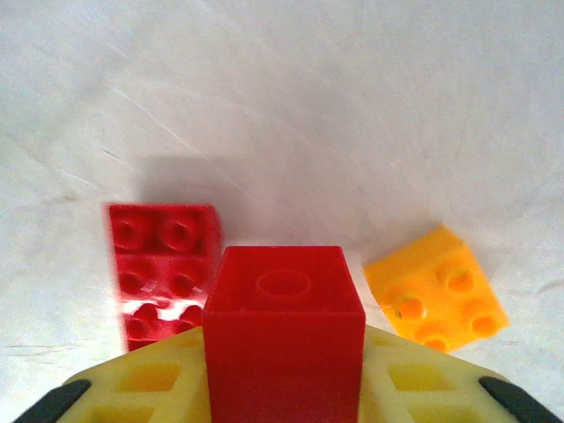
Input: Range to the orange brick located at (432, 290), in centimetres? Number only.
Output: 10.4
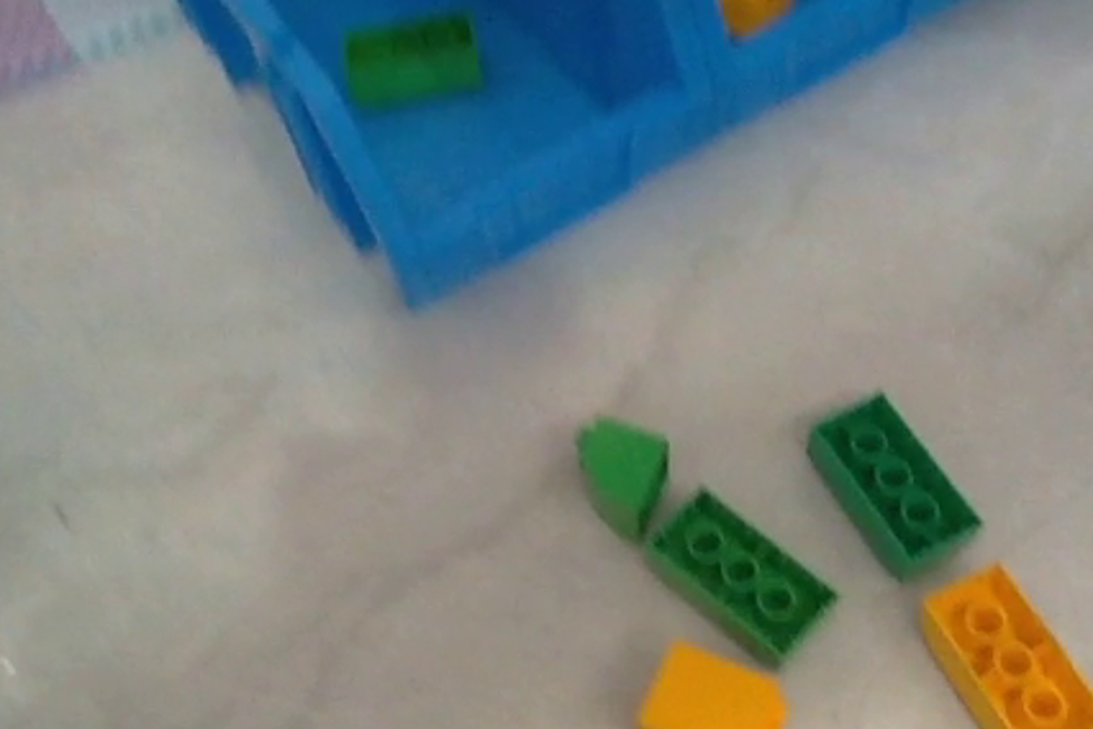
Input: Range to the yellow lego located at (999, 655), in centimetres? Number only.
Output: 33.3
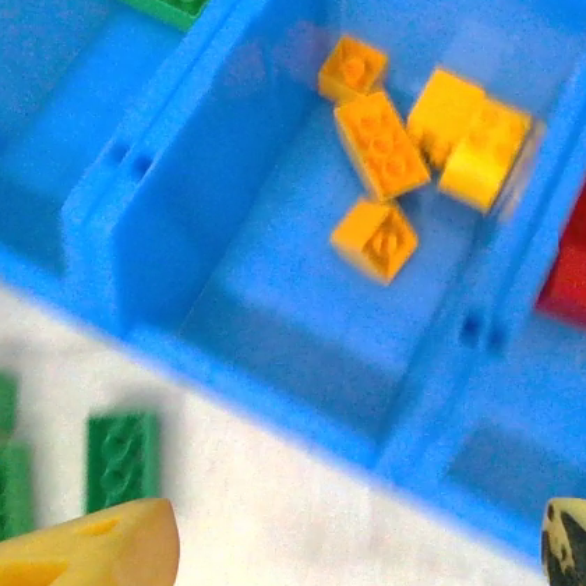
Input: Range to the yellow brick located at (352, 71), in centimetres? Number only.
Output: 32.7
